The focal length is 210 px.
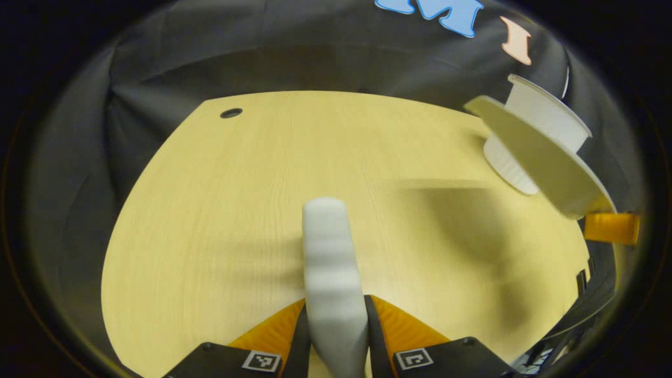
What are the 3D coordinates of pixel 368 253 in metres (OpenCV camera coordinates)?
(0.037, 0.083, 0.221)

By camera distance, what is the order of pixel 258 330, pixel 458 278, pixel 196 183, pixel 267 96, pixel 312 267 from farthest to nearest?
pixel 267 96 > pixel 196 183 > pixel 458 278 > pixel 312 267 > pixel 258 330

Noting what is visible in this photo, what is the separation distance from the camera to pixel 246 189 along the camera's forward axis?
0.27m

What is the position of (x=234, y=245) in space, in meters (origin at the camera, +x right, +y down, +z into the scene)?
(-0.120, 0.073, 0.211)

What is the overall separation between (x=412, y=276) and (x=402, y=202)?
12.0cm

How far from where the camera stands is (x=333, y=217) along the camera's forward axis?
0.15 metres

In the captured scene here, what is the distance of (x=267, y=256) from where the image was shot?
8.13 inches

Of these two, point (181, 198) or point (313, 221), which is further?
point (181, 198)

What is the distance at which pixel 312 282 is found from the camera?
4.51 inches

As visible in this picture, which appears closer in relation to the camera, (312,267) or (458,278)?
(312,267)

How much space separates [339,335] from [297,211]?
0.599 ft

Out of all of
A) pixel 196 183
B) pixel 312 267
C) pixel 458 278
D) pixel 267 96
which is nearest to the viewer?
pixel 312 267

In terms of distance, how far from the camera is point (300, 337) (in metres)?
0.08

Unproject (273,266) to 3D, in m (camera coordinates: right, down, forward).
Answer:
(-0.068, 0.093, 0.199)

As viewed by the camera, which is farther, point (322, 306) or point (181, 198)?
point (181, 198)

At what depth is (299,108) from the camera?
45.9 cm

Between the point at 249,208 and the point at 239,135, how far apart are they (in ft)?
0.69

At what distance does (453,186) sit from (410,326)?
0.30 metres

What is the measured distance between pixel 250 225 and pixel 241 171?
0.11 meters

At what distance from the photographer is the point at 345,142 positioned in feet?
1.21

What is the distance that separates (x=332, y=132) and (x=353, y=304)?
0.35 metres

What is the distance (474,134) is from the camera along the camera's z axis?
495 millimetres

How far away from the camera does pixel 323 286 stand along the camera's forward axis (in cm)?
11.2
